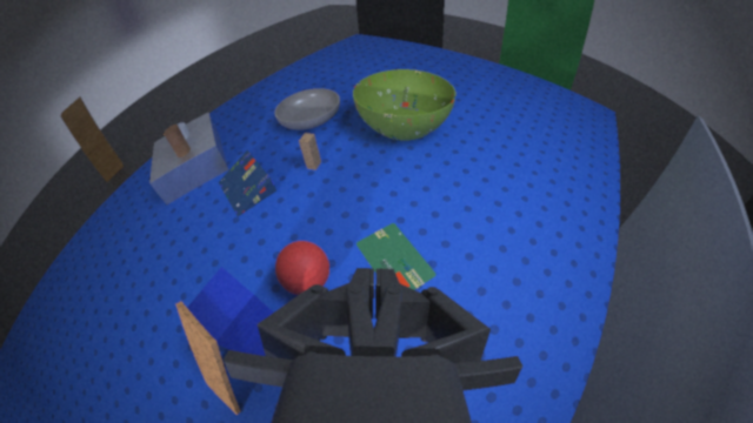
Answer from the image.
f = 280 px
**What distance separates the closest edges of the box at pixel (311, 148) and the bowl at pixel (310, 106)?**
66 mm

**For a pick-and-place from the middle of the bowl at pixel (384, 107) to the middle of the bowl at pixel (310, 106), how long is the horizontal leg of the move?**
177 mm

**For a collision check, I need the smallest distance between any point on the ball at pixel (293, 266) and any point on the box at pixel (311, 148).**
148 mm

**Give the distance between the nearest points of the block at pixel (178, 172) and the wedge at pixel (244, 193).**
14 mm

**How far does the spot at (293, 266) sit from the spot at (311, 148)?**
191 mm

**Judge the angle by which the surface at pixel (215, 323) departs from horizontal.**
0 degrees

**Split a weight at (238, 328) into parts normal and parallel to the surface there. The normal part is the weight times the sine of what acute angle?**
0 degrees

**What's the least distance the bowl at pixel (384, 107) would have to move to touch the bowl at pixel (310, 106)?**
39 mm

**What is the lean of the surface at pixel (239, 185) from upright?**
70 degrees

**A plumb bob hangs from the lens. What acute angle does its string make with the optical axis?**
39 degrees

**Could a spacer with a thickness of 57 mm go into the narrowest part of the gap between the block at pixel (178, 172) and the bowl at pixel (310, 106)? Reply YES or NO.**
YES

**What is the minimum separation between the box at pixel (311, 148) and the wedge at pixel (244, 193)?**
58 mm

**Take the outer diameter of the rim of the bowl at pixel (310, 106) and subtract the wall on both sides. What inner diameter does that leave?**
117 mm

